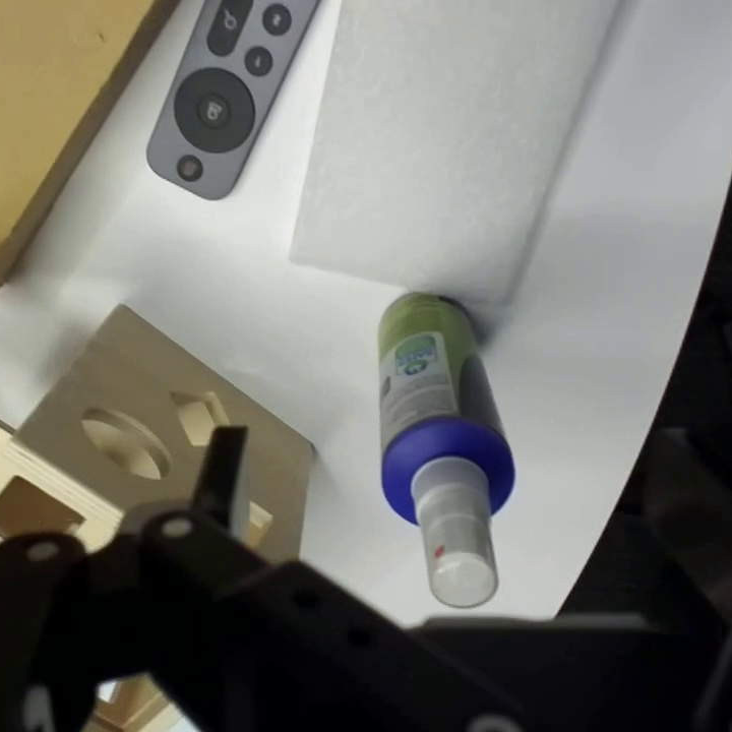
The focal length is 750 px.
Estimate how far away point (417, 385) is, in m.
0.31
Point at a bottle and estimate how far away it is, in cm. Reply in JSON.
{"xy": [445, 453], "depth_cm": 27.6}
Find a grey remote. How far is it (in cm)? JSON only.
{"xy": [246, 37], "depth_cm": 33.8}
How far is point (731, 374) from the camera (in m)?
1.21
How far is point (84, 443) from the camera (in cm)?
31.2
